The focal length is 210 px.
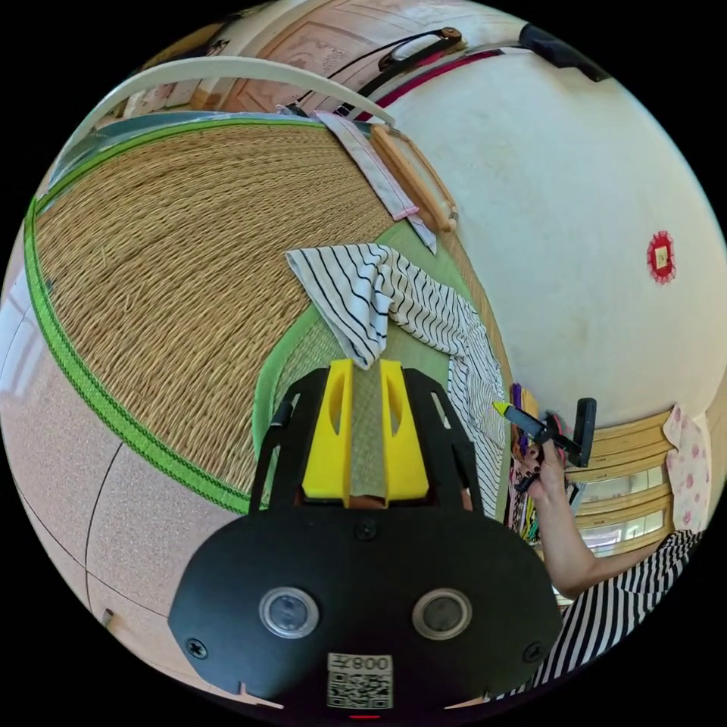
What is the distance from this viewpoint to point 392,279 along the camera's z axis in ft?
1.291

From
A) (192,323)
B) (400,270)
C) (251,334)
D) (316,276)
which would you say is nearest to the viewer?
(192,323)

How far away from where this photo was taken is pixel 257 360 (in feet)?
0.698

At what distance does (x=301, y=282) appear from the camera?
0.873 feet

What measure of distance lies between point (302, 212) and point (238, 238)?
0.136 meters

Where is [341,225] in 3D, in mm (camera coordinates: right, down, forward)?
(-46, -274, 348)

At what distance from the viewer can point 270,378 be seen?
0.218 meters

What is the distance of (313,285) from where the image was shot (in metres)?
0.272

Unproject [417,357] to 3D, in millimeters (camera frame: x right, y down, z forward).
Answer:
(107, -27, 428)

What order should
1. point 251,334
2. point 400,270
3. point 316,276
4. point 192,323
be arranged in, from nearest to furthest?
1. point 192,323
2. point 251,334
3. point 316,276
4. point 400,270

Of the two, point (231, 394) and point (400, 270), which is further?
point (400, 270)

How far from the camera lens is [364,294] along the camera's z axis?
329 millimetres

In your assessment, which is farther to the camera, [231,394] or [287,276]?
[287,276]

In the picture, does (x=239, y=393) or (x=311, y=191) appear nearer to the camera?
(x=239, y=393)

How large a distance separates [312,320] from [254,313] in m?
0.077

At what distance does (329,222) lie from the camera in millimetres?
327

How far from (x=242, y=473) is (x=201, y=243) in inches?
9.98

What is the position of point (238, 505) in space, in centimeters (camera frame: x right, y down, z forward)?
(-12.8, 13.6, 16.6)

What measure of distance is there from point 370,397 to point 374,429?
0.046 meters

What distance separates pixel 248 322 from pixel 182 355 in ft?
0.257

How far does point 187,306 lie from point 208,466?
157 mm

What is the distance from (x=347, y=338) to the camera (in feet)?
0.967

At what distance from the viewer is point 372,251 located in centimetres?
37.1
